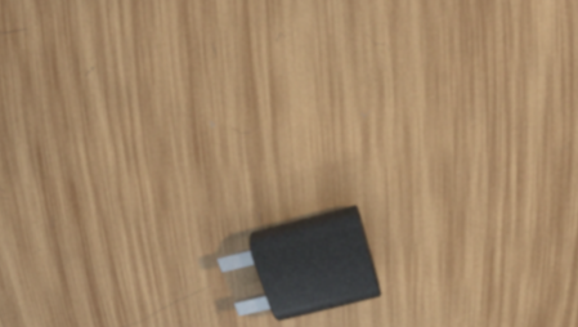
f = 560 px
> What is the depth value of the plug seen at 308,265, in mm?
225 millimeters
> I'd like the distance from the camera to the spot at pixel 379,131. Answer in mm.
228 millimeters
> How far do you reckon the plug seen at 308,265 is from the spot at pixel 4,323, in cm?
17.2 centimeters
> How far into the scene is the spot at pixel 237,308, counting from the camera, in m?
0.240 meters
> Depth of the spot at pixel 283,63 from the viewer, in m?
0.224 meters
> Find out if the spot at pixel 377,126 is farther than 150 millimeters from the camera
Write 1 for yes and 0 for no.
1
